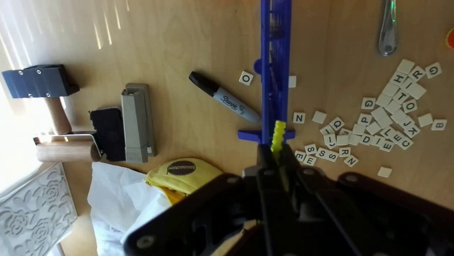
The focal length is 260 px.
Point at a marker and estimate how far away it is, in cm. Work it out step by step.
Position in the image: (208, 85)
Edges: (190, 73), (258, 121)
Span in pixels = √((258 − 190)² + (121 − 73)²) = 83 px
True span ≈ 13.6 cm
Depth = focal length × true span ÷ span in pixels = 260 × 13.6 ÷ 83 = 42.6 cm
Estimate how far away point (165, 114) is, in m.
0.461
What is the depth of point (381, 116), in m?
0.425
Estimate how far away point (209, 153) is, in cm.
48.7
